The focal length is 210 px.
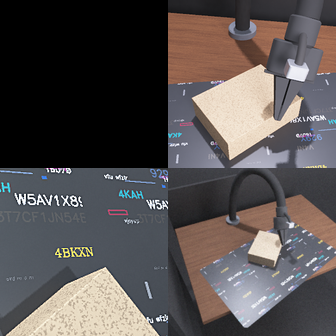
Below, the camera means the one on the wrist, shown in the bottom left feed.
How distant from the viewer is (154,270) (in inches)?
11.63

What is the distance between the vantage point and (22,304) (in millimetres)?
185

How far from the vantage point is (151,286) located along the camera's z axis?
0.927 ft

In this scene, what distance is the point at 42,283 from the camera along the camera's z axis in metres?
0.205

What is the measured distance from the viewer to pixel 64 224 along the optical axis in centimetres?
24.6

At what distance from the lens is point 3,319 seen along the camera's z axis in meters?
0.169

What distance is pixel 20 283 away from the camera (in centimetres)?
19.1

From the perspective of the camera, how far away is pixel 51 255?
0.729 feet
